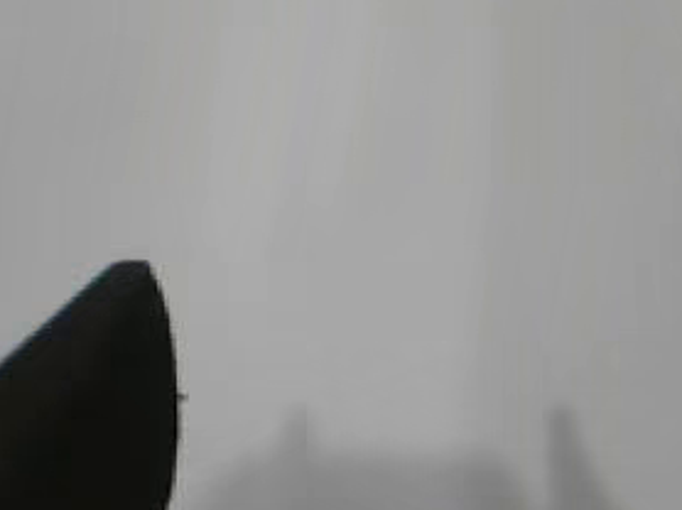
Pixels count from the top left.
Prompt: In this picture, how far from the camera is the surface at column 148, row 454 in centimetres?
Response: 11.5

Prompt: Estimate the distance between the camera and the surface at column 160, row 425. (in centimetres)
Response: 12.0

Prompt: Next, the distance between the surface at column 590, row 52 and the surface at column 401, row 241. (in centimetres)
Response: 8.4

